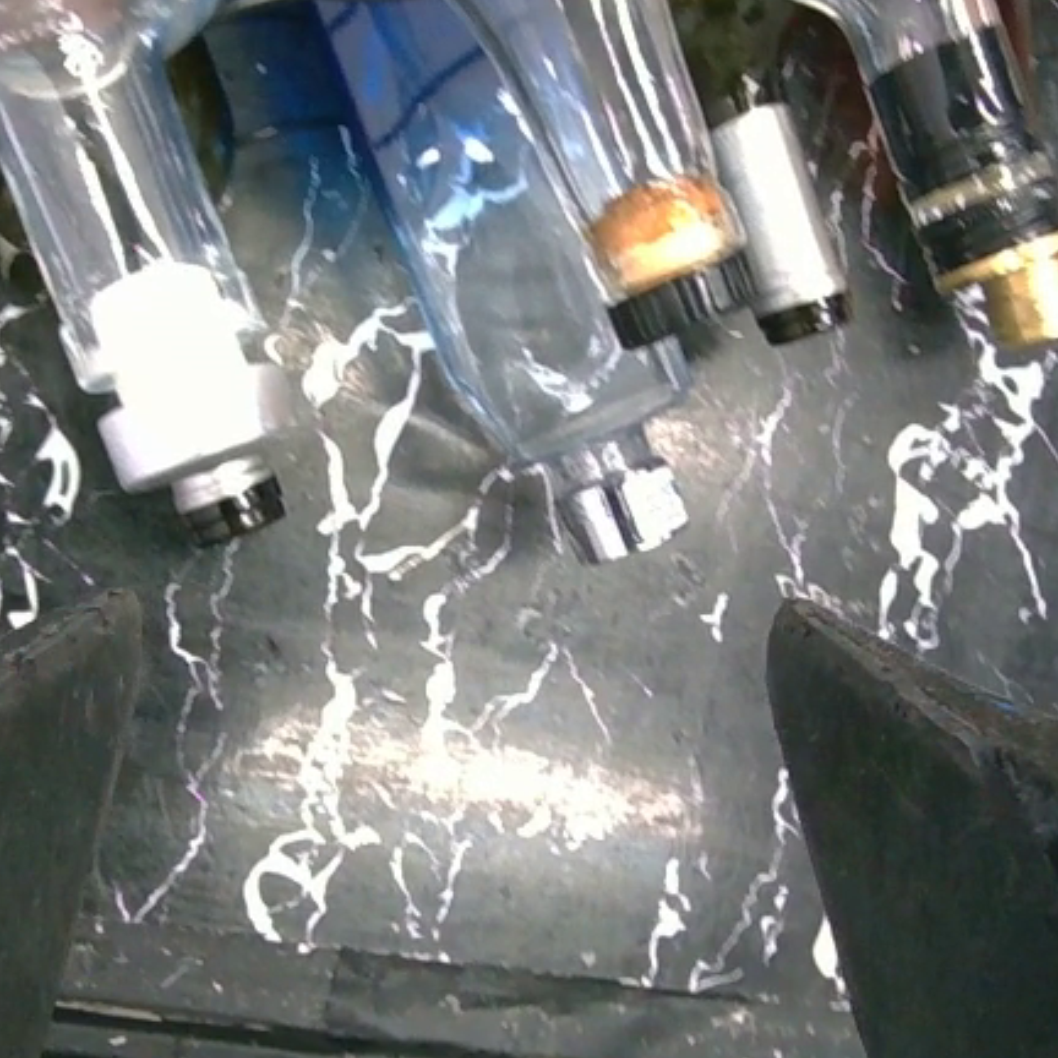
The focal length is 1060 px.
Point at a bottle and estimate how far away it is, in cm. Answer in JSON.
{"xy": [559, 395], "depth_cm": 27.7}
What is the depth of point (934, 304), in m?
0.394
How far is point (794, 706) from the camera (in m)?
0.139
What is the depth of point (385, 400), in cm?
35.1
